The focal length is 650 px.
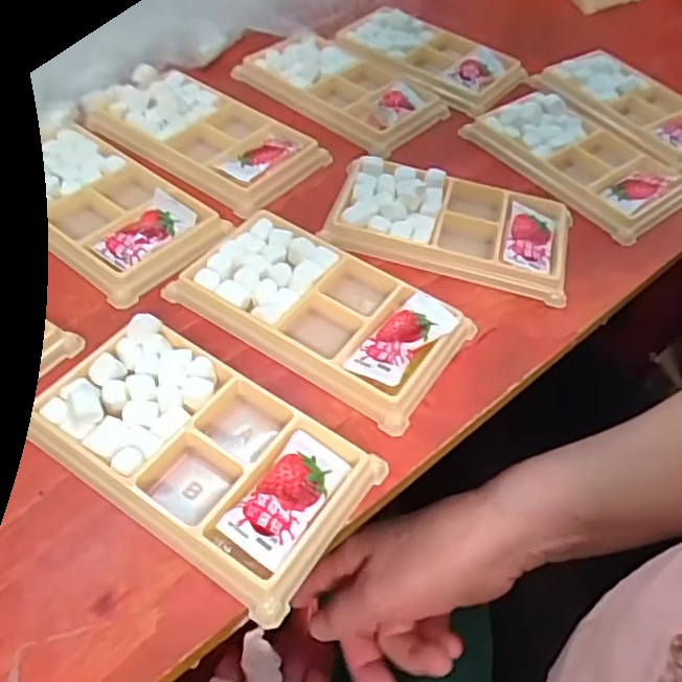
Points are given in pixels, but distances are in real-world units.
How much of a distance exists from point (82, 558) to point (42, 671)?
39 mm

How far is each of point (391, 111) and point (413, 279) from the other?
5.35 inches

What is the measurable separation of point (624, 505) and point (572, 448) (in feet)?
0.119

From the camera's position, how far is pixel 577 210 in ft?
1.327

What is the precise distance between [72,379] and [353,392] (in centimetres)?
12.2

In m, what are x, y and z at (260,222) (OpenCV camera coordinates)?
(-0.043, -0.064, 0.356)

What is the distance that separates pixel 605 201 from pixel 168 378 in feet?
0.923

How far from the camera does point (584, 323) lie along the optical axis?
0.345m

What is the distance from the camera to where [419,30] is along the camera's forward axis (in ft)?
1.667

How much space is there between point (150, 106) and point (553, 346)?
286mm

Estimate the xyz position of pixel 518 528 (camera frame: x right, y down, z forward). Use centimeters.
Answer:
(8.7, 9.2, 32.2)

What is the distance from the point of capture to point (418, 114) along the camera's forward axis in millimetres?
436

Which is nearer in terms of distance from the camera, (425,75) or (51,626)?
(51,626)

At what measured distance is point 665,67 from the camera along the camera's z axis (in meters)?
0.524

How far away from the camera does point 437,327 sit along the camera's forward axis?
31.4 cm

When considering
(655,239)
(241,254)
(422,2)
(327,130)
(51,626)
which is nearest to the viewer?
(51,626)

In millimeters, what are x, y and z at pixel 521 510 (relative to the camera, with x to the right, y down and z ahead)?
(88, 83, 321)

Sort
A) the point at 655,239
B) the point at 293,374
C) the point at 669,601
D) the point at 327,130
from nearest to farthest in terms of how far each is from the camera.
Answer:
1. the point at 669,601
2. the point at 293,374
3. the point at 655,239
4. the point at 327,130

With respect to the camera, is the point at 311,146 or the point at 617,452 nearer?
the point at 617,452

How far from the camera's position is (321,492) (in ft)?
0.854

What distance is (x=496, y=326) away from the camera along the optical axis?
0.337m

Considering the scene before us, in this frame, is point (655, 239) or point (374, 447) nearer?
point (374, 447)

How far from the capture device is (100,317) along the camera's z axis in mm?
318
